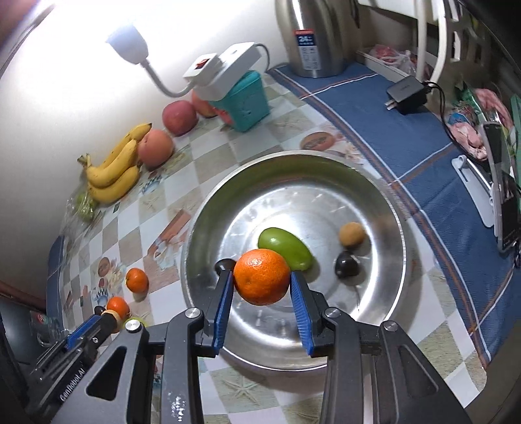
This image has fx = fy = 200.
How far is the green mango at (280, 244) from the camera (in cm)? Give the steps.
Real size ≈ 5.9 cm
Opposite edges: (262, 231), (312, 266)
Size in the image = √((312 − 262)² + (266 − 231)²) = 61 px
Distance from the camera = focal length × real size / size in the image = 200 × 5.9 / 61 = 19.3 cm
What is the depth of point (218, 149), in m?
0.309
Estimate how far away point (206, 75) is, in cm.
19.4
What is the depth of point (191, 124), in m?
0.359
